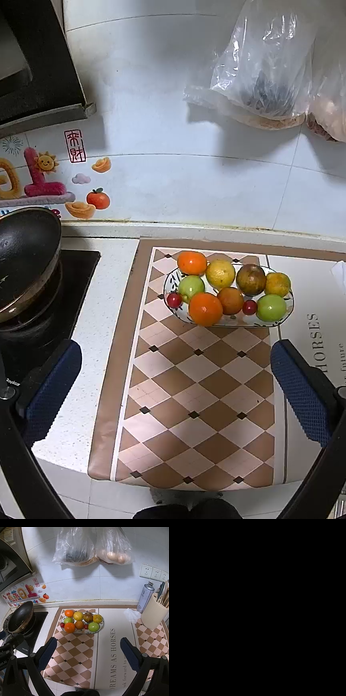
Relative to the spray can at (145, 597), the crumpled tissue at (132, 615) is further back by 0.079 meters.
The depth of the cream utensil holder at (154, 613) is 0.324 meters.
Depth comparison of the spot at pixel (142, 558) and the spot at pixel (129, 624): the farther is the spot at pixel (129, 624).
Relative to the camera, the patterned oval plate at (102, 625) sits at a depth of 0.449 meters.
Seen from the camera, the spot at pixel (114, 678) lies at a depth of 0.263 meters.
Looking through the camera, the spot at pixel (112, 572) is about 0.412 meters away.
